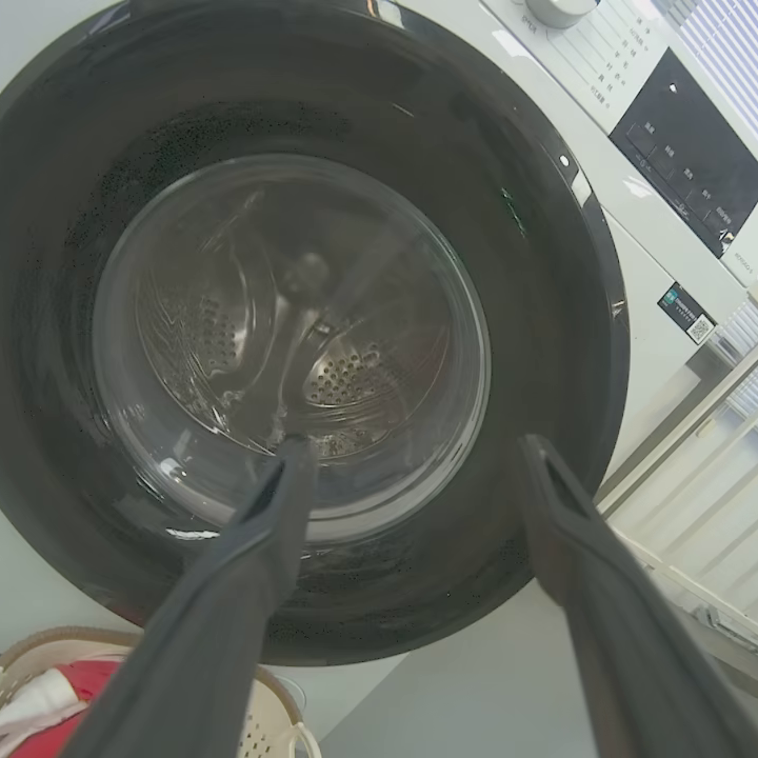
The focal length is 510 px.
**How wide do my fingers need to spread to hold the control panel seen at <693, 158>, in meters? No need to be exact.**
I'd put it at 0.08 m.

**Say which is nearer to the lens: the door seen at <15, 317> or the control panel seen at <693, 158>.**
The door, I think.

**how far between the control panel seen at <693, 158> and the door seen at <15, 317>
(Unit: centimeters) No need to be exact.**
I'd say 55 cm.

